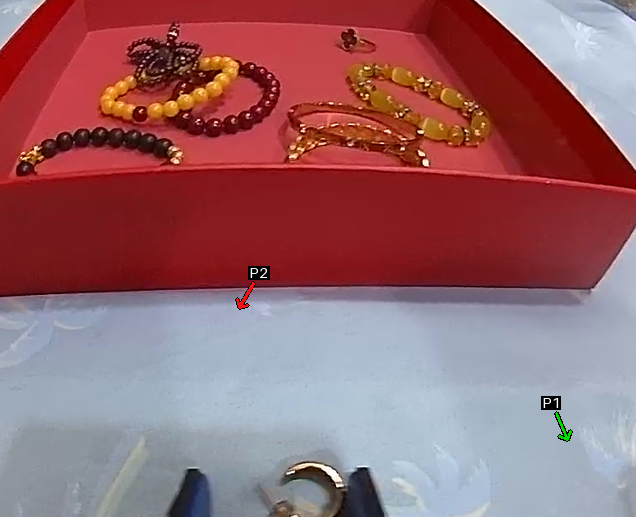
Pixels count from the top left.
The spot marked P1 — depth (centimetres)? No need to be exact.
Somewhere near 14 centimetres.

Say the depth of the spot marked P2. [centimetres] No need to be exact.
Depth: 16 centimetres.

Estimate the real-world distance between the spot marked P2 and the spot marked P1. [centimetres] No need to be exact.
It's about 11 centimetres.

